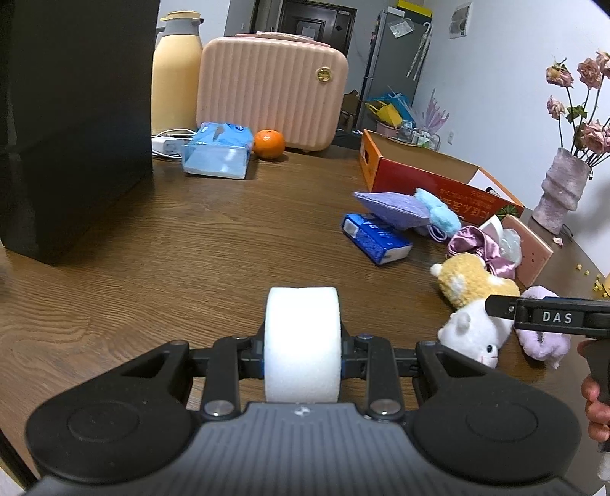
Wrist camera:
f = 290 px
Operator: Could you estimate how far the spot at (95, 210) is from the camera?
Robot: ~11.3 inches
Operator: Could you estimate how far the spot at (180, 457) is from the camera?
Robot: ~1.6 inches
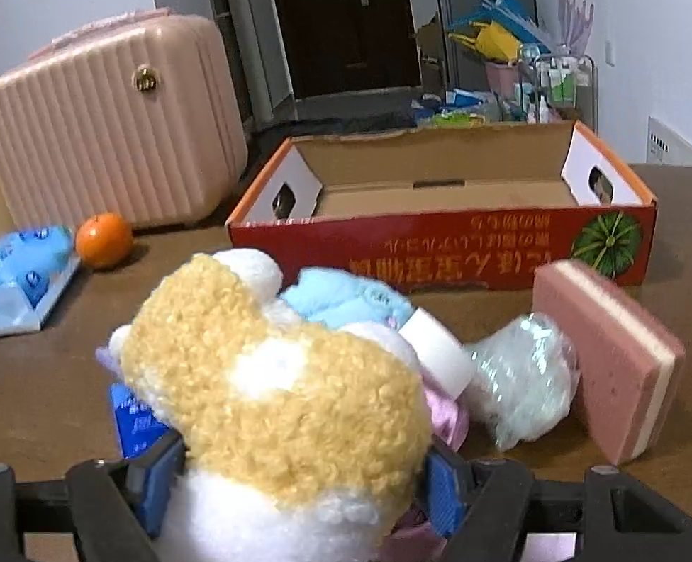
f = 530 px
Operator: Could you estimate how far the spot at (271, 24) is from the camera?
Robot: ~170.3 inches
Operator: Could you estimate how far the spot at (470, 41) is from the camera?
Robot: ~99.5 inches
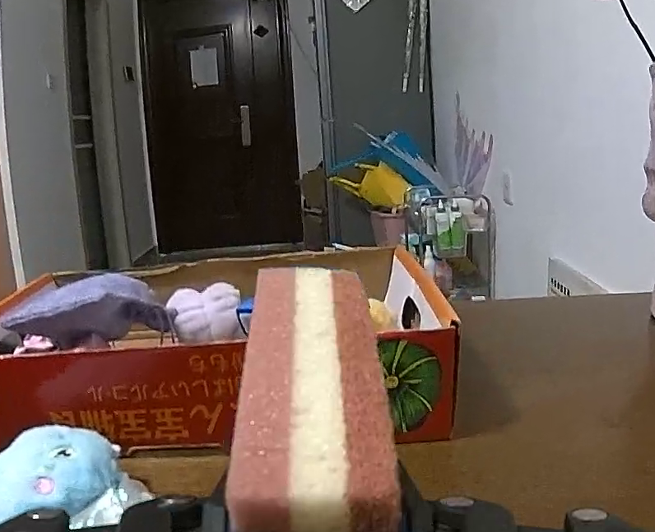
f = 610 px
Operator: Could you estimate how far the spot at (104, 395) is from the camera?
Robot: ~12.9 inches
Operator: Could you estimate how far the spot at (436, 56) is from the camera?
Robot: ~111.1 inches
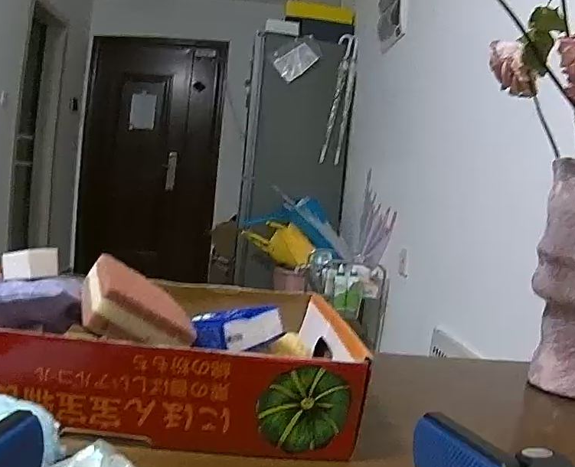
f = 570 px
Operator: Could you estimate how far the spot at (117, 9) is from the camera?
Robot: ~181.7 inches
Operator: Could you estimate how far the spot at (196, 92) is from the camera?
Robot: ~188.6 inches
